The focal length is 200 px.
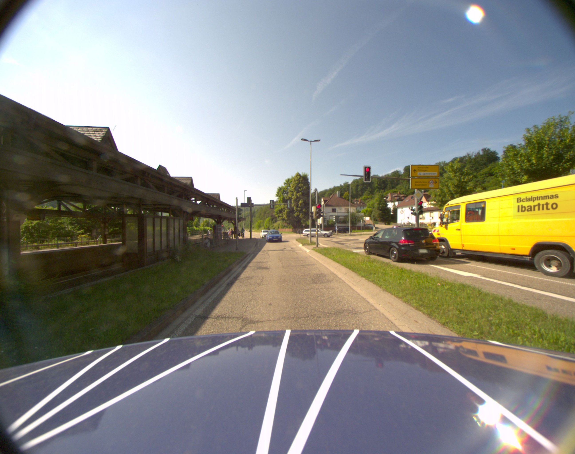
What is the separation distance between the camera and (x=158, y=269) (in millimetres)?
8149

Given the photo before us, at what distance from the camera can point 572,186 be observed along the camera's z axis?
5.22 meters

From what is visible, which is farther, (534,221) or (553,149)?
(553,149)

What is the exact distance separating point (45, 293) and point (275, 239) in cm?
1940

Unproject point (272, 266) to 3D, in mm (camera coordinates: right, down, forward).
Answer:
(-712, 1637, 8936)

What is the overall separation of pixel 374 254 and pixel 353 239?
16.2 metres

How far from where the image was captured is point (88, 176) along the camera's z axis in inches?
237

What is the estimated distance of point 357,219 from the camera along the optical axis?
54.0 meters

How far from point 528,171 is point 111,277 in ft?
79.6

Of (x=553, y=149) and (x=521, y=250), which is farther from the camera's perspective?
(x=553, y=149)

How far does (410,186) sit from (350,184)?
19893 mm

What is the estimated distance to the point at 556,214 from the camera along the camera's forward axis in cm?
542

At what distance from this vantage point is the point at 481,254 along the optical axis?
753cm

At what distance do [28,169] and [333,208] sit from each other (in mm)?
61514

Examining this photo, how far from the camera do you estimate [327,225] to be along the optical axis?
52884mm

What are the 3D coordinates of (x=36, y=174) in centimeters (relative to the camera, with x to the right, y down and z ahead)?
(-521, -114, 417)

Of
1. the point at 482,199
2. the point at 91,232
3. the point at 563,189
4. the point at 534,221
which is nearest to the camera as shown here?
the point at 563,189

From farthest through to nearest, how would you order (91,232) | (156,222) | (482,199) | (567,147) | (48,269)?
(91,232), (567,147), (48,269), (156,222), (482,199)

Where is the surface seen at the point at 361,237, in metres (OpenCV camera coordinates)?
(10.19, 1.17, 28.28)

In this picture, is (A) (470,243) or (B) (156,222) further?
(B) (156,222)

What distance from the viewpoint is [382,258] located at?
10.2 meters

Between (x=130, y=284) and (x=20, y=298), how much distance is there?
2.51 metres

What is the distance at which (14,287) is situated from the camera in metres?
3.22
